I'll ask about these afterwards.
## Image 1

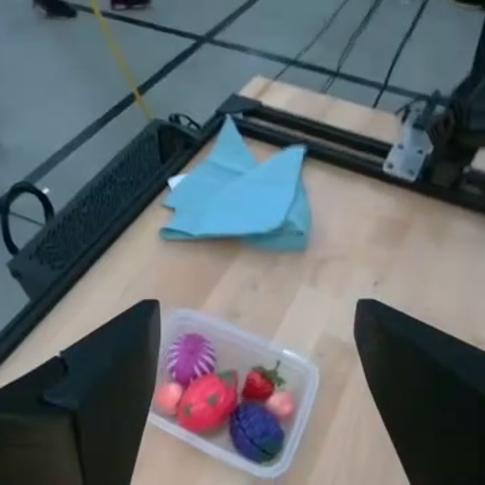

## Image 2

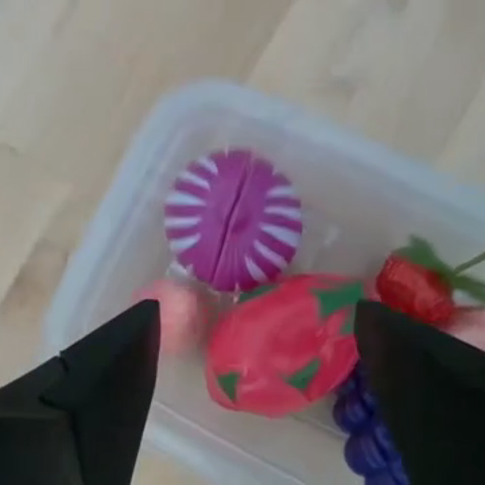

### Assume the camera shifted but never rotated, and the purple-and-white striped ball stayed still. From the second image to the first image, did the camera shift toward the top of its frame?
yes

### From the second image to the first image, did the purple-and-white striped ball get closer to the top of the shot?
no

